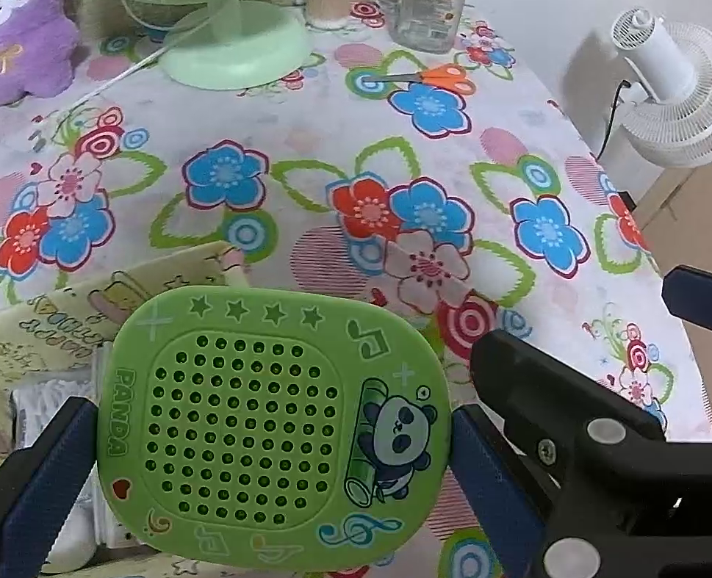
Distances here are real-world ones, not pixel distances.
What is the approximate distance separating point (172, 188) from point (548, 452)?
352mm

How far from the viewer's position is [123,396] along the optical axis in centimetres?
10.0

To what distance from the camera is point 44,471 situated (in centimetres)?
7.1

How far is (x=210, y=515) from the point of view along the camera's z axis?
3.82 inches

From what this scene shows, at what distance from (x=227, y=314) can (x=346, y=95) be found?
376 mm

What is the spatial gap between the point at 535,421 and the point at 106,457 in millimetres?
100

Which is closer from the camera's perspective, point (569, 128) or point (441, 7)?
point (441, 7)

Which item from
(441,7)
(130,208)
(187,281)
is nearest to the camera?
(187,281)

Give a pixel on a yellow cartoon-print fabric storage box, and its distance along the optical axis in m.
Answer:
(31, 345), 0.208 m

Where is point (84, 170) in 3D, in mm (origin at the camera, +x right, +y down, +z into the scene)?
(-243, -109, 345)

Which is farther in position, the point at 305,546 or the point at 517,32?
the point at 517,32

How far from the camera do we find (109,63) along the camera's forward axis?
0.424 m

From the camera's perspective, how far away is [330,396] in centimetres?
11.0

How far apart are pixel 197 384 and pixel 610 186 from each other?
0.467 metres

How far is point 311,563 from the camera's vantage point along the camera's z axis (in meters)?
0.099

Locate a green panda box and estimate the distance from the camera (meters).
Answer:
(270, 430), 0.106 meters

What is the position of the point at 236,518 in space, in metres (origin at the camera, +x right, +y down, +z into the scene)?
(-0.027, 0.057, 0.099)

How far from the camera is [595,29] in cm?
67.5

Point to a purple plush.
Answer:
[20, 6]

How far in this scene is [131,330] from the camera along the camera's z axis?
4.09 inches

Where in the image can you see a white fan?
(684, 95)
